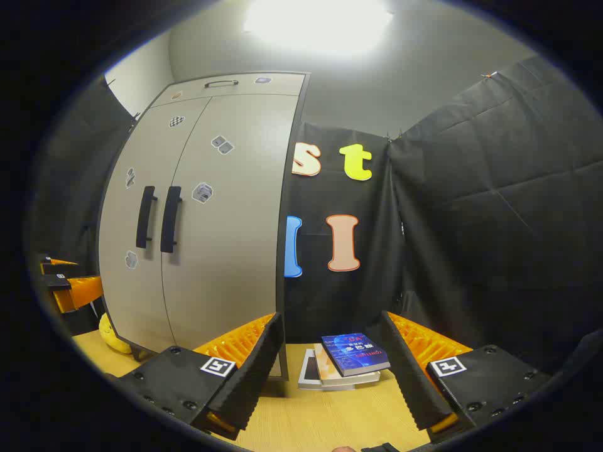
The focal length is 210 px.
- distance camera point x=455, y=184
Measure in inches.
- About 21.0 inches
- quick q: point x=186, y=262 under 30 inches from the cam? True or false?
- True
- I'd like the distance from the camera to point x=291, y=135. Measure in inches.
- About 16.3 inches
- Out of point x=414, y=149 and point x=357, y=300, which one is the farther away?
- Point x=357, y=300
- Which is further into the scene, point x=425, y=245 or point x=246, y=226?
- Point x=425, y=245
